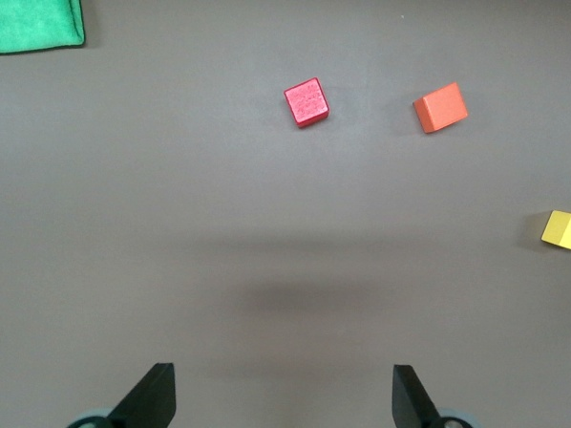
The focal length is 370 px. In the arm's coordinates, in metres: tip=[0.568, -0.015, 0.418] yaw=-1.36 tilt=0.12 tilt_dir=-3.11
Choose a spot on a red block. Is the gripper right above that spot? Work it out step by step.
Red block: pixel (306, 100)
Where the gripper would land: (307, 216)
Gap right in the image ≈ 0.003 m
Gap up in the image ≈ 0.166 m
Image right, in the arm's axes = (cos(yaw), sin(yaw)) = (cos(-1.36), sin(-1.36)) = (0.209, -0.978)
Image up, in the arm's axes = (-sin(yaw), cos(yaw)) = (0.978, 0.209)
Move = gap right × image right + gap up × image up = 0.003 × (0.209, -0.978) + 0.166 × (0.978, 0.209) = (0.163, 0.032) m
Goal = tip + move = (0.568, -0.015) + (0.163, 0.032) = (0.731, 0.017) m
Length of the move = √(0.163² + 0.032²) = 0.166 m
Lined up (within 0.02 m)? 0.166 ≥ 0.02, so no
